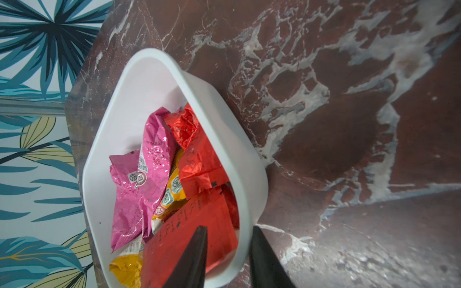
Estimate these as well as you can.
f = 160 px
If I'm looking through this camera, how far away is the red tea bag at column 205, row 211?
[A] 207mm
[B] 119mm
B
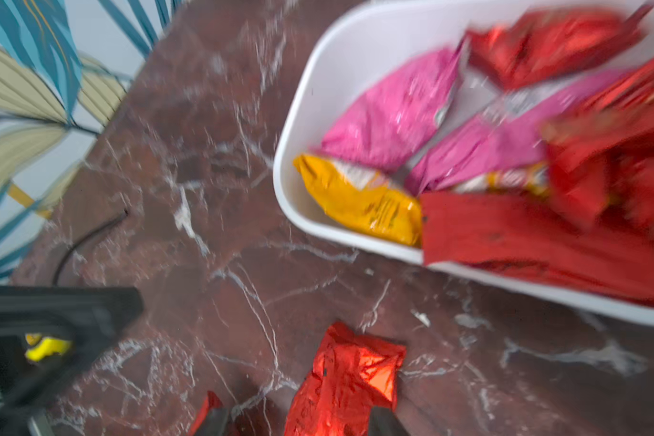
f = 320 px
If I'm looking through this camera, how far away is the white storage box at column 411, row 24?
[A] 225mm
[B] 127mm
A
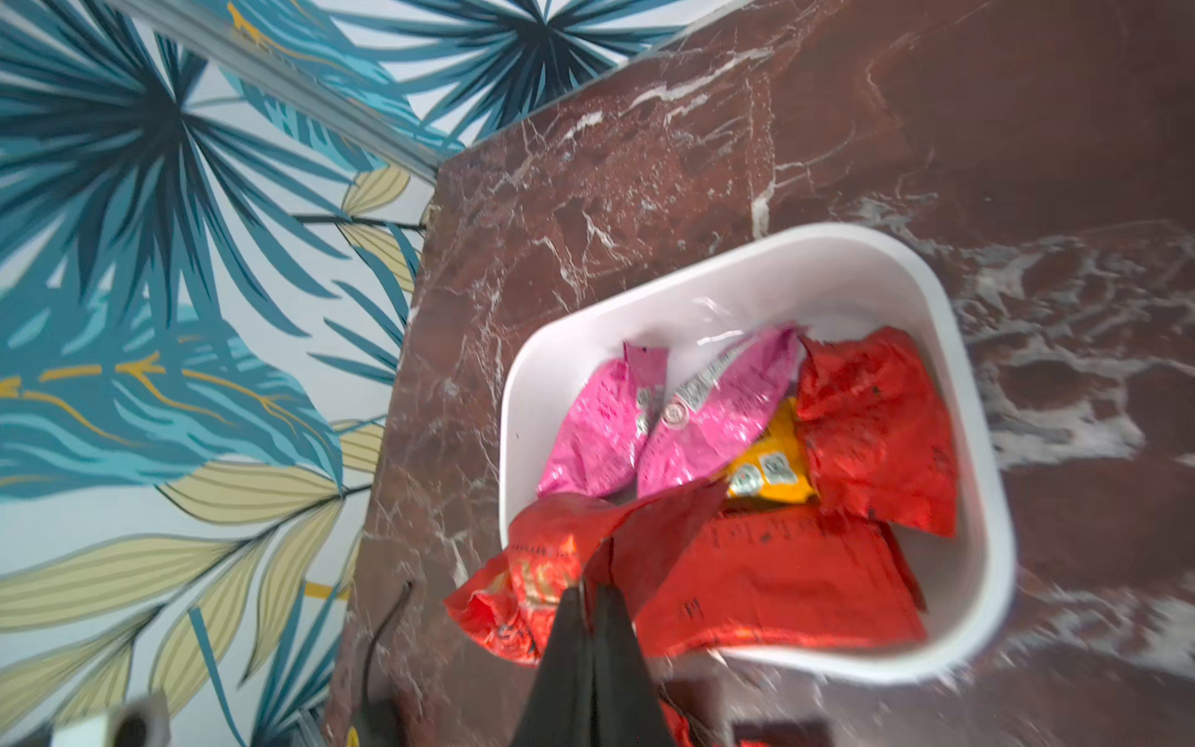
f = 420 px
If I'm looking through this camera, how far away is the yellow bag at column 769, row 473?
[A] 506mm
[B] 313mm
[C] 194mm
C
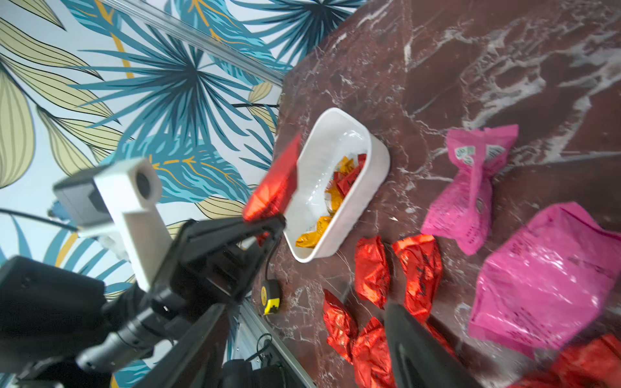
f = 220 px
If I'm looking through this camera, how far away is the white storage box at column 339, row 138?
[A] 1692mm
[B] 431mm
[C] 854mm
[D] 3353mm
B
